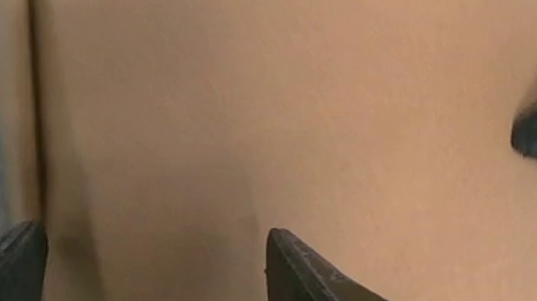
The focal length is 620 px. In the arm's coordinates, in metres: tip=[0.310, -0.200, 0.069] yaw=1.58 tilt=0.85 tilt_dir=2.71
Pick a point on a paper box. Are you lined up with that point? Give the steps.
Paper box: at (241, 53)
Where the gripper would land, going straight down: (148, 234)
Error right in the picture ≈ 0.028 m
Error up in the picture ≈ 0.045 m
Picture right, in the arm's axes = (cos(yaw), sin(yaw)) = (cos(1.58), sin(1.58)) = (-0.009, 1.000)
Picture up, in the arm's axes = (-sin(yaw), cos(yaw)) = (-1.000, -0.009)
Move = error right × picture right + error up × picture up = 0.028 × (-0.009, 1.000) + 0.045 × (-1.000, -0.009) = (-0.045, 0.028) m
Goal = tip + move = (0.310, -0.200) + (-0.045, 0.028) = (0.265, -0.172) m
Distance to move = √((-0.045)² + 0.028²) = 0.053 m
Lined up (within 0.02 m)? 0.053 ≥ 0.02, so no
